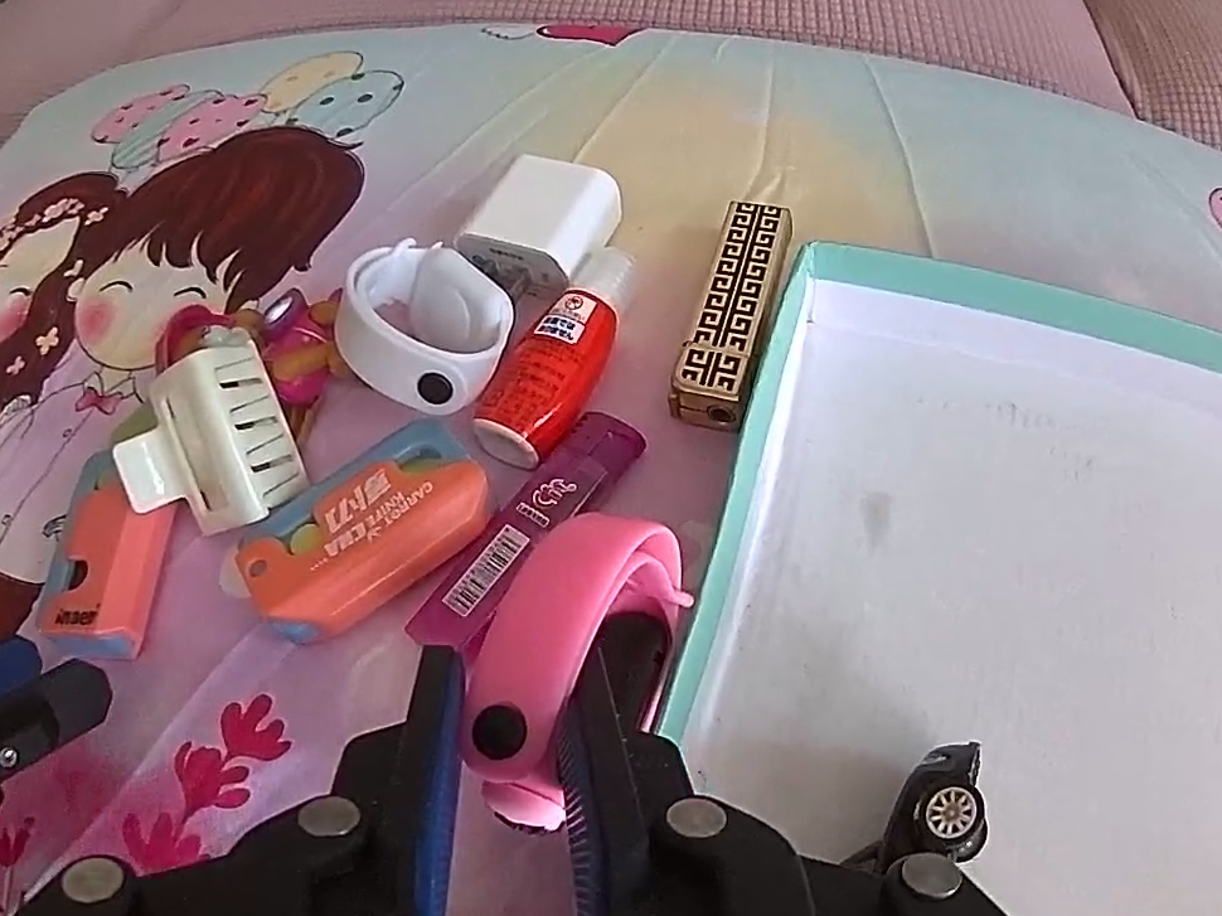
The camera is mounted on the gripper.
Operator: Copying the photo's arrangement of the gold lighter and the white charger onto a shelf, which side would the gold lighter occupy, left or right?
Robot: right
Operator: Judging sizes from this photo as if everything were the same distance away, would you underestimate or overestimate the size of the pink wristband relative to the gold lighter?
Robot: overestimate
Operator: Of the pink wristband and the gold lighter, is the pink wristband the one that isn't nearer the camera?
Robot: no
